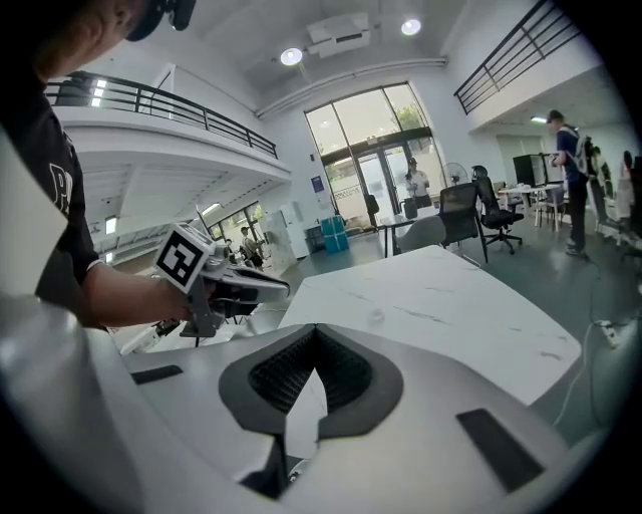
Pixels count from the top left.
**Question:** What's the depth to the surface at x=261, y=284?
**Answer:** 8.2 inches

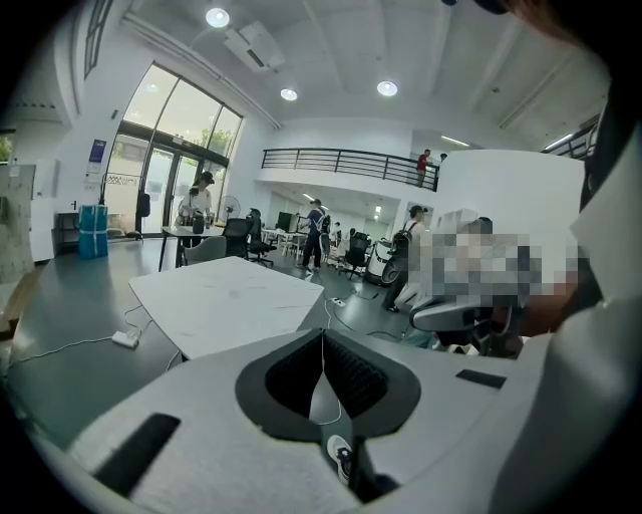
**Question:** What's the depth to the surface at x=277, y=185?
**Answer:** 226.5 inches

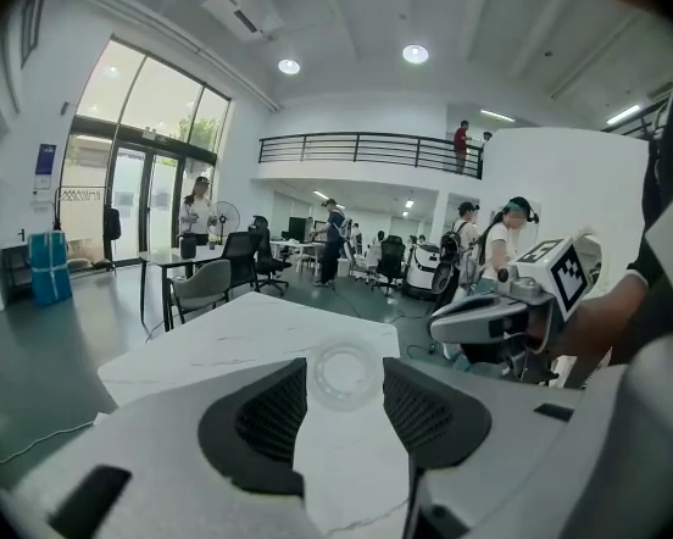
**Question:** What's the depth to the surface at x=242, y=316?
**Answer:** 25.8 inches

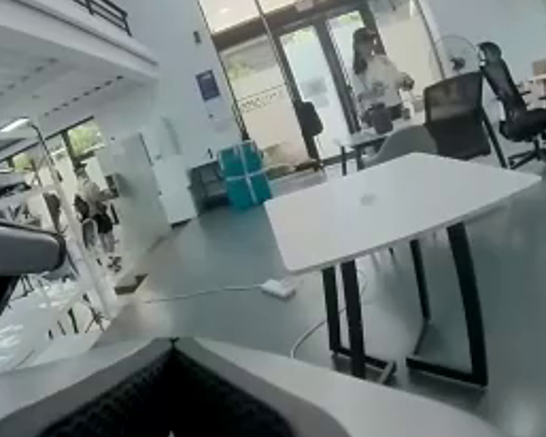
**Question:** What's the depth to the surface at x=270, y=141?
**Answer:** 210.5 inches

